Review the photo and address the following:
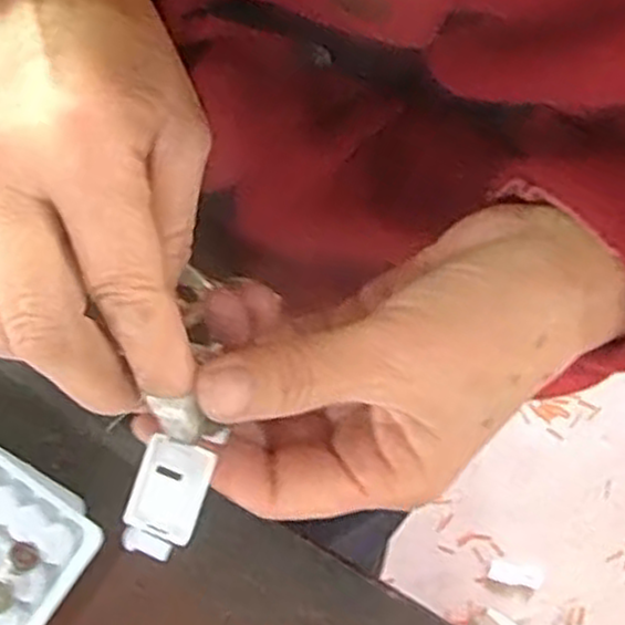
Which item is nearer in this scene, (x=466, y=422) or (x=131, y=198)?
(x=131, y=198)

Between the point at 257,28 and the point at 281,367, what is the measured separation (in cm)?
20.5

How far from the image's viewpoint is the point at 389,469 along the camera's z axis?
24.1 centimetres

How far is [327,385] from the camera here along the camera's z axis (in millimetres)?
228

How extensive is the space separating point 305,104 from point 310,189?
0.039 m

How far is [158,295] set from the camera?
204 millimetres

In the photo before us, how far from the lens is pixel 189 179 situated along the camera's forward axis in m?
0.225

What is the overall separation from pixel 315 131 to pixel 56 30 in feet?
0.619

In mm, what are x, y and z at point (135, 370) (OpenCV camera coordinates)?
(-48, 15, 216)

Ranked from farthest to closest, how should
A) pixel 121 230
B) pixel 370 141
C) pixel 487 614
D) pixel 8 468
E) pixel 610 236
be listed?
pixel 487 614 → pixel 370 141 → pixel 8 468 → pixel 610 236 → pixel 121 230

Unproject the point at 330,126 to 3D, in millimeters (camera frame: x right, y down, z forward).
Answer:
(7, -84, 376)

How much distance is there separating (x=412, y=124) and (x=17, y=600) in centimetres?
25.1

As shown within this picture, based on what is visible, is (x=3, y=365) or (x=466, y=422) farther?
(x=3, y=365)

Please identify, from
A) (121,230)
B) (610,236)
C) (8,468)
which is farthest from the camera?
(8,468)

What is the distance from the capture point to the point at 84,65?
0.628 feet

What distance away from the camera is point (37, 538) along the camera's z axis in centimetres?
28.3

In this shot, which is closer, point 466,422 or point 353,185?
point 466,422

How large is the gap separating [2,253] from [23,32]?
5.8cm

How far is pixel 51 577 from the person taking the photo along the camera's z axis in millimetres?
284

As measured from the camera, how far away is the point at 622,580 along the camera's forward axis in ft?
3.437

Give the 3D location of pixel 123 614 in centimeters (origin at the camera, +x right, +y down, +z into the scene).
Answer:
(-7.1, 11.3, 30.2)

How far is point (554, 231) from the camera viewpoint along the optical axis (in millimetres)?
250

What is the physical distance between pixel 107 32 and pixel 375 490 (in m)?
0.146
